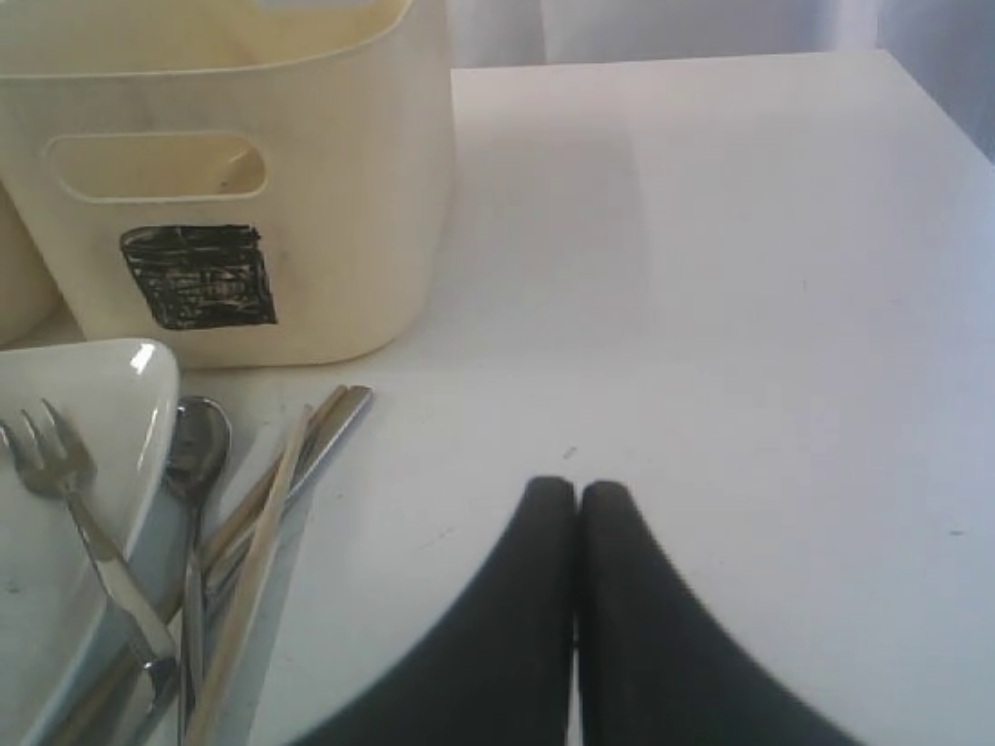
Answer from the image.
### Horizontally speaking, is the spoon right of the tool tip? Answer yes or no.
no

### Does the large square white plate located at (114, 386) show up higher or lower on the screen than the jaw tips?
higher

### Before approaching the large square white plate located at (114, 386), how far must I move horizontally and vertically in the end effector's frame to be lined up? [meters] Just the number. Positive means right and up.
[-0.179, -0.083]

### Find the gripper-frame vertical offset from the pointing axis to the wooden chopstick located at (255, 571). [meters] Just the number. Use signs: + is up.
-0.115

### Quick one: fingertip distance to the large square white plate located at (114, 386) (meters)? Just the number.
0.295

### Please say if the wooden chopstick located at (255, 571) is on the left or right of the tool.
left

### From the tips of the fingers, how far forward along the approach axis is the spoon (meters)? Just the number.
0.210

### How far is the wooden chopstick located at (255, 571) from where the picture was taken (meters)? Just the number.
0.295

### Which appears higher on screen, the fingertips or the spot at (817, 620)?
the fingertips

